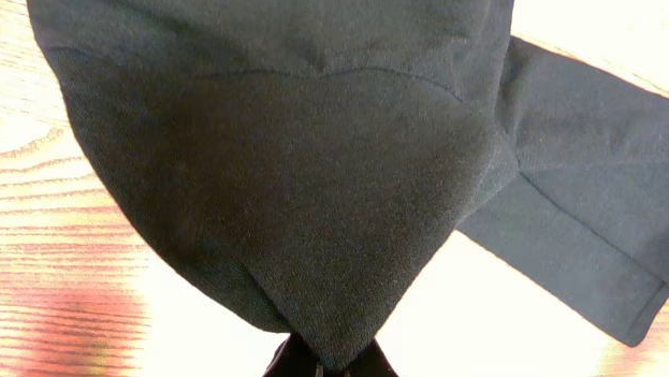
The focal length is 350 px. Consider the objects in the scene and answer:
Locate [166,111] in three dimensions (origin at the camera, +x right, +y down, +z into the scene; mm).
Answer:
(-97, -45, 201)

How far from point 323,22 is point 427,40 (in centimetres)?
6.7

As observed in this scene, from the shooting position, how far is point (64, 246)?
21.9 centimetres

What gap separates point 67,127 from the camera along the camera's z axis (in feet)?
0.659

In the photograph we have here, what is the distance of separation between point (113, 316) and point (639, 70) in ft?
1.412

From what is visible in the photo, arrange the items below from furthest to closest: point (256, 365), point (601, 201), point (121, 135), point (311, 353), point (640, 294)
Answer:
point (640, 294) → point (601, 201) → point (256, 365) → point (121, 135) → point (311, 353)

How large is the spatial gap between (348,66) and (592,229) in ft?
0.846

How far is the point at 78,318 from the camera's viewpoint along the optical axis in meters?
0.234

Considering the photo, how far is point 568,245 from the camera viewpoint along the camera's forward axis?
303 mm

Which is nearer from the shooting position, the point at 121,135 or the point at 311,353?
the point at 311,353

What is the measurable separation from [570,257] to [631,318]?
0.400 ft

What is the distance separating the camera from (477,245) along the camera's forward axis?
0.934 ft

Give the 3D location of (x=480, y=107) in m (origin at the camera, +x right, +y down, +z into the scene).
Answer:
(0.100, -0.055, 0.238)

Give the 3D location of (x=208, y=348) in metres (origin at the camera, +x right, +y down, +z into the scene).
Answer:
(-0.095, 0.121, 0.261)

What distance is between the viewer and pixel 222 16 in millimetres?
199

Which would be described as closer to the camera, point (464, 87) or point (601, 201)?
point (464, 87)

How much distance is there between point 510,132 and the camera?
0.254m

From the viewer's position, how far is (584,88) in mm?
262

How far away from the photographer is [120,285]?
233 millimetres

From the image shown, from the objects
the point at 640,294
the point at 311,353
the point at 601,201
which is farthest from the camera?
the point at 640,294

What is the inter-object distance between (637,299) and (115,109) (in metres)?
0.475

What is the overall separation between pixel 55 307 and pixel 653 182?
0.478 m

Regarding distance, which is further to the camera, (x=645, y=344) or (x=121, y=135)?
(x=645, y=344)
